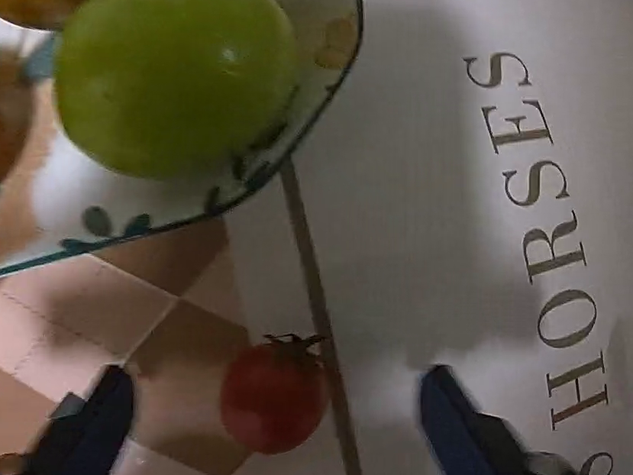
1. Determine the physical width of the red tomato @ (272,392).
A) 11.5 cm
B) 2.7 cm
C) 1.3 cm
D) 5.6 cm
B
